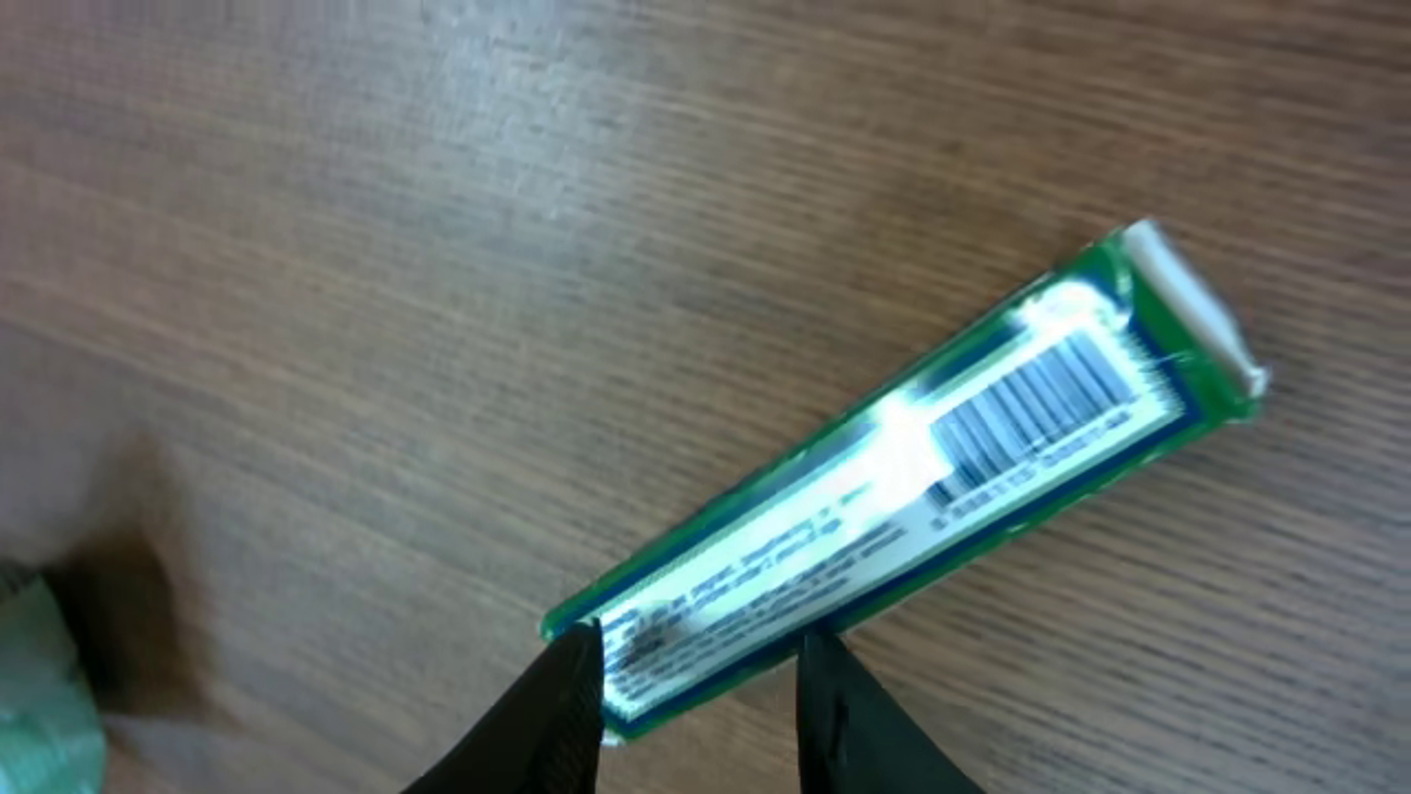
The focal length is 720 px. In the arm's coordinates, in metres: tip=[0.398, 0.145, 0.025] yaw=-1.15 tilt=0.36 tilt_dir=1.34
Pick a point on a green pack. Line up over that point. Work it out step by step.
Green pack: at (905, 477)
Where the gripper would land: (703, 647)
Offset right in the picture ≈ 0.024 m
Offset up in the picture ≈ 0.027 m
Picture right, in the arm's axes = (cos(yaw), sin(yaw)) = (cos(-1.15), sin(-1.15)) = (0.408, -0.913)
Picture up, in the arm's axes = (-sin(yaw), cos(yaw)) = (0.913, 0.408)
Move = offset right · picture right + offset up · picture up = 0.024 · (0.408, -0.913) + 0.027 · (0.913, 0.408) = (0.034, -0.011) m
Target = tip + move = (0.398, 0.145) + (0.034, -0.011) = (0.432, 0.134) m
Length of the move = √(0.034² + (-0.011)²) = 0.036 m
Lined up before the move (within 0.02 m)? 0.036 ≥ 0.02, so no
